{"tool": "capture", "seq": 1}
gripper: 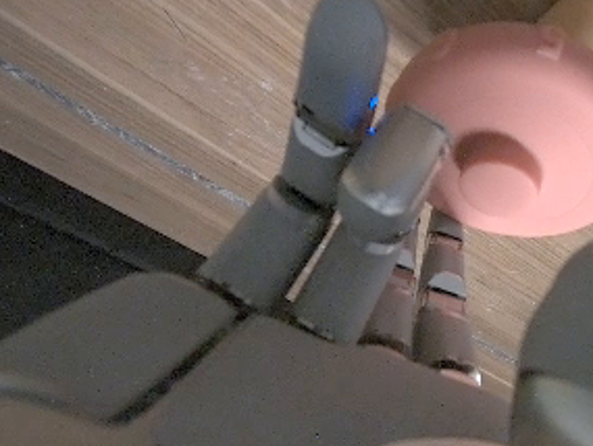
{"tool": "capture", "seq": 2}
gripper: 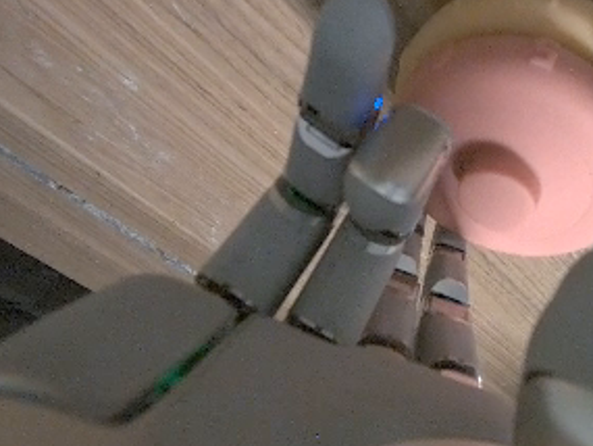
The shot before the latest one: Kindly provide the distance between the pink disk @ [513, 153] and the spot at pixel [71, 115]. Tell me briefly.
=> Best guess: 45.7cm.
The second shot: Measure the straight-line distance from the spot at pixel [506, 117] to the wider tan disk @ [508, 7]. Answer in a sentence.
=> It's about 3.0cm.
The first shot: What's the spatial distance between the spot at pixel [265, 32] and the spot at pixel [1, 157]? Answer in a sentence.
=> That's roughly 51.9cm.
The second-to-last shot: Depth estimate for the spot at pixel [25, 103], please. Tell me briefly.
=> Estimated at 51.7cm.
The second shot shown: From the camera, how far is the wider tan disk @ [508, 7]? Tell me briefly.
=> Close to 12.0cm.
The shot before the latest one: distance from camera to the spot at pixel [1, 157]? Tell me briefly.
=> Approximately 67.6cm.
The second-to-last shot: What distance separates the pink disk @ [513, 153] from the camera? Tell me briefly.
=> About 11.9cm from the camera.
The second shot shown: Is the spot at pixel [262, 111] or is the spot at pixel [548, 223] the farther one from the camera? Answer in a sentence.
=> The spot at pixel [262, 111] is the farther one.
